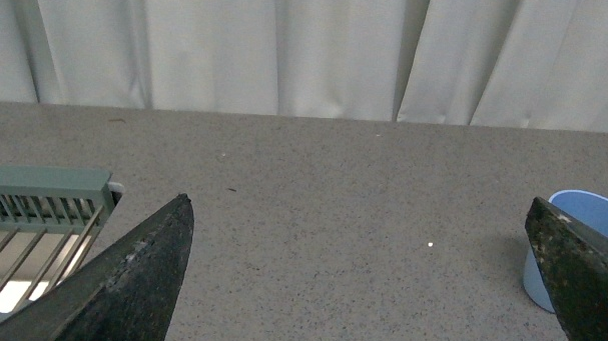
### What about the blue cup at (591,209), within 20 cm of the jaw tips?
No

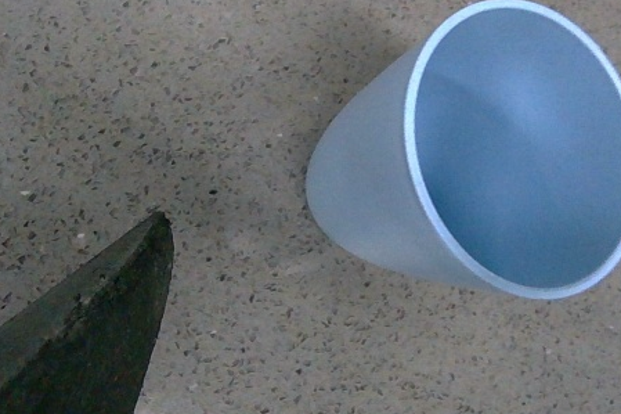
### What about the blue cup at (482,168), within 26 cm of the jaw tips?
Yes

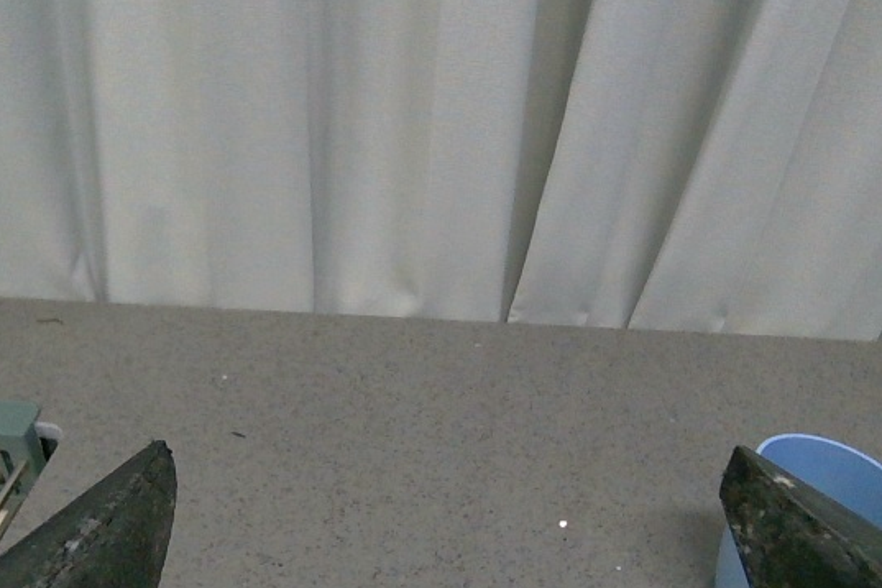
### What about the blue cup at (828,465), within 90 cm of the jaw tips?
Yes

